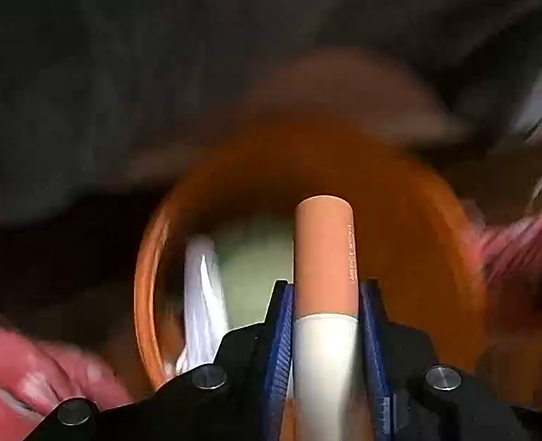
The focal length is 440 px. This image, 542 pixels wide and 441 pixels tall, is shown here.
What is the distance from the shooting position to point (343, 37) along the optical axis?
8.76 inches

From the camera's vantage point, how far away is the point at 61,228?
1.570ft

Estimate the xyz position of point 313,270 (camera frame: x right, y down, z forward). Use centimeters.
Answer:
(1.1, 1.3, 11.8)

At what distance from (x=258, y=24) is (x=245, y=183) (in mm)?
197

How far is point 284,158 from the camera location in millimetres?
315

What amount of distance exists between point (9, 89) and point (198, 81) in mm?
78

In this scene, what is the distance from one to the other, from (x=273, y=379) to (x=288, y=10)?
11.9 centimetres

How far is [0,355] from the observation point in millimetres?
160

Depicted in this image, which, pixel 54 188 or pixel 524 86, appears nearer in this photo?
pixel 54 188

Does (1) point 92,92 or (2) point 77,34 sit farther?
(1) point 92,92

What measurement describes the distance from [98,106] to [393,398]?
125 millimetres

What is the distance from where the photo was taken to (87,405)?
0.243 feet

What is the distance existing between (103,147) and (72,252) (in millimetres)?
366

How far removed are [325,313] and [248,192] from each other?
252 millimetres

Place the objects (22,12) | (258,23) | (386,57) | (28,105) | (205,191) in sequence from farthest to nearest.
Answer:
(205,191) > (386,57) > (258,23) > (28,105) > (22,12)

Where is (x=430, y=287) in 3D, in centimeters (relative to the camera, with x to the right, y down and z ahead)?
(12.5, 5.4, 33.2)

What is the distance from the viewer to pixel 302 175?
34.4 centimetres

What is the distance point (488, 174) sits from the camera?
24.79 inches

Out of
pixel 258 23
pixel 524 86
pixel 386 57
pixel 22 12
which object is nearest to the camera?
pixel 22 12

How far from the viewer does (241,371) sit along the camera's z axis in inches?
3.51

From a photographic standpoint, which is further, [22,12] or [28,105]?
[28,105]

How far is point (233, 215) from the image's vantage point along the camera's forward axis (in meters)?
0.358

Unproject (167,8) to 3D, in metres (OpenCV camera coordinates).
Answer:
(-0.032, -0.062, 0.118)
